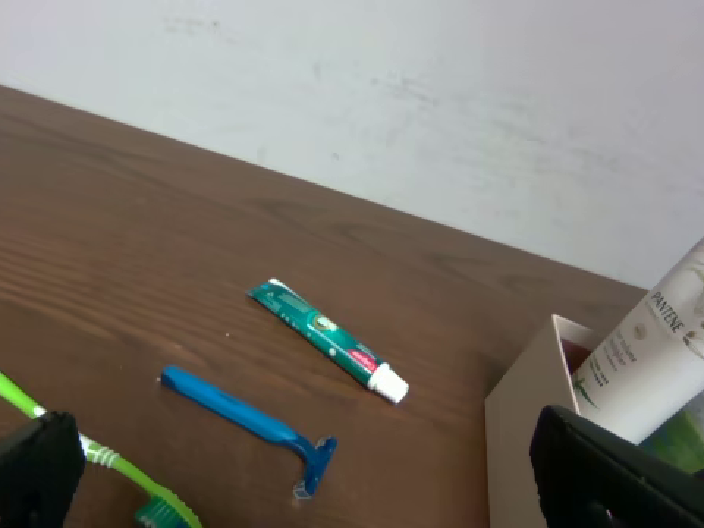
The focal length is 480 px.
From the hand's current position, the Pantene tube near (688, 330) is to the right.
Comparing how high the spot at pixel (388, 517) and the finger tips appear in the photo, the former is lower.
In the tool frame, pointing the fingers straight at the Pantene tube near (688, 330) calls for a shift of 19.7 centimeters right and 6.1 centimeters down.
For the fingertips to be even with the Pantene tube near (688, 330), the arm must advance 12.7 centimeters.
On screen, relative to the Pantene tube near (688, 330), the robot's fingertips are lower.
